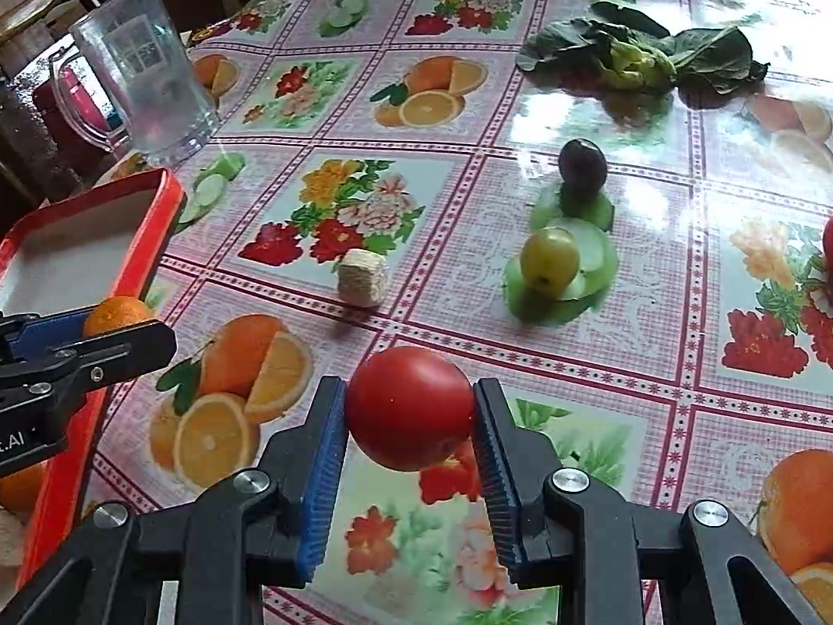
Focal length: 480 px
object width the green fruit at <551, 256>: 2.4 centimetres
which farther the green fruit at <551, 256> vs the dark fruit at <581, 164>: The dark fruit
